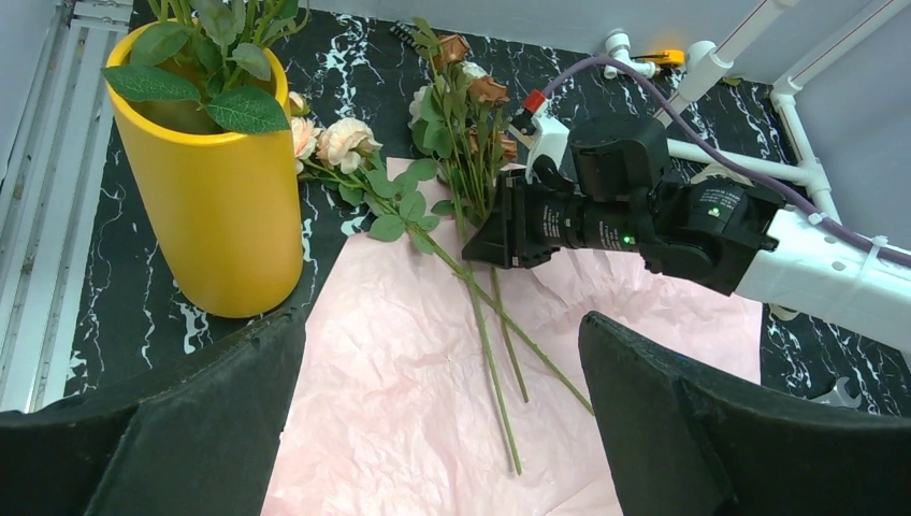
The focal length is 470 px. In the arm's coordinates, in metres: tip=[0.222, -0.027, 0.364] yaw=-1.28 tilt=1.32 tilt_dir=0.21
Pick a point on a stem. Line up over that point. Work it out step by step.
Stem: at (507, 338)
Where the gripper would land: (336, 421)
Error right in the picture ≈ 0.183 m
Error up in the picture ≈ 0.098 m
Picture right, in the arm's axes = (cos(yaw), sin(yaw)) = (cos(-1.28), sin(-1.28)) = (0.287, -0.958)
Picture up, in the arm's axes = (-sin(yaw), cos(yaw)) = (0.958, 0.287)
Move = error right × picture right + error up × picture up = 0.183 × (0.287, -0.958) + 0.098 × (0.958, 0.287) = (0.146, -0.147) m
Goal = tip + move = (0.222, -0.027) + (0.146, -0.147) = (0.368, -0.174) m
Length of the move = √(0.146² + (-0.147)²) = 0.207 m
Lined up before moving (within 0.02 m)? 0.207 ≥ 0.02, so no
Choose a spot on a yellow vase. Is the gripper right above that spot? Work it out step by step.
Yellow vase: at (216, 182)
Where the gripper would land: (336, 421)
Error right in the picture ≈ -0.099 m
Error up in the picture ≈ 0.105 m
Picture right, in the arm's axes = (cos(yaw), sin(yaw)) = (cos(-1.28), sin(-1.28)) = (0.287, -0.958)
Picture up, in the arm's axes = (-sin(yaw), cos(yaw)) = (0.958, 0.287)
Move = error right × picture right + error up × picture up = -0.099 × (0.287, -0.958) + 0.105 × (0.958, 0.287) = (0.072, 0.125) m
Goal = tip + move = (0.222, -0.027) + (0.072, 0.125) = (0.294, 0.098) m
Length of the move = √(0.072² + 0.125²) = 0.144 m
Lined up (within 0.02 m)? 0.144 ≥ 0.02, so no
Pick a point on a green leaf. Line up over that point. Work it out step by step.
Green leaf: at (245, 110)
Where the gripper would land: (336, 421)
Error right in the picture ≈ -0.086 m
Error up in the picture ≈ 0.130 m
Picture right, in the arm's axes = (cos(yaw), sin(yaw)) = (cos(-1.28), sin(-1.28)) = (0.287, -0.958)
Picture up, in the arm's axes = (-sin(yaw), cos(yaw)) = (0.958, 0.287)
Move = error right × picture right + error up × picture up = -0.086 × (0.287, -0.958) + 0.130 × (0.958, 0.287) = (0.100, 0.120) m
Goal = tip + move = (0.222, -0.027) + (0.100, 0.120) = (0.322, 0.093) m
Length of the move = √(0.100² + 0.120²) = 0.156 m
Lined up before moving (within 0.02 m)? 0.156 ≥ 0.02, so no
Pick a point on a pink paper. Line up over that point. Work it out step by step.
Pink paper: at (393, 448)
Where the gripper would land: (336, 421)
Error right in the picture ≈ 0.058 m
Error up in the picture ≈ -0.024 m
Picture right, in the arm's axes = (cos(yaw), sin(yaw)) = (cos(-1.28), sin(-1.28)) = (0.287, -0.958)
Picture up, in the arm's axes = (-sin(yaw), cos(yaw)) = (0.958, 0.287)
Move = error right × picture right + error up × picture up = 0.058 × (0.287, -0.958) + (-0.024) × (0.958, 0.287) = (-0.006, -0.062) m
Goal = tip + move = (0.222, -0.027) + (-0.006, -0.062) = (0.216, -0.089) m
Length of the move = √((-0.006)² + (-0.062)²) = 0.062 m
Lined up before moving (within 0.02 m)? 0.062 ≥ 0.02, so no
